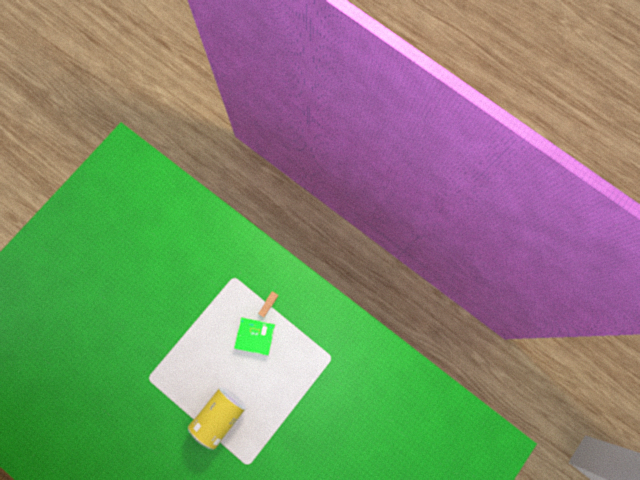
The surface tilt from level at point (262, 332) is 0 degrees.
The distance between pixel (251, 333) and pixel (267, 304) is 74 mm.
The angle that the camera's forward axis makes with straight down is 12 degrees.
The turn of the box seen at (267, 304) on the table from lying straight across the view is 58 degrees.
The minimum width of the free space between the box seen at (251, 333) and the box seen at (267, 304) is 9 mm.
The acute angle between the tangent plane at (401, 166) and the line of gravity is 0 degrees.
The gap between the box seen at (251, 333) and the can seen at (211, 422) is 84 mm.
